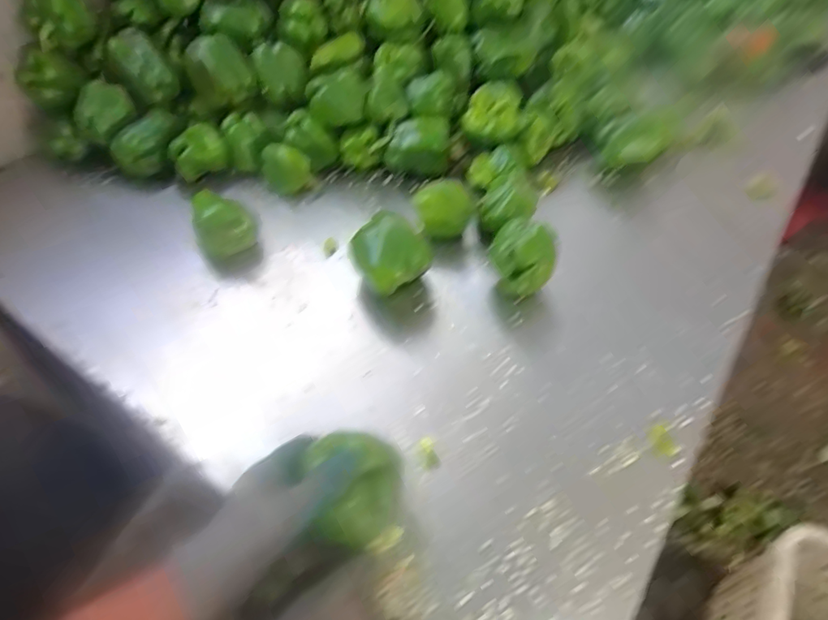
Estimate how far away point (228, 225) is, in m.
0.721
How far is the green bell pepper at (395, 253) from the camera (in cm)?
71.1
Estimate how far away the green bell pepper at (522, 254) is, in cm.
72.1
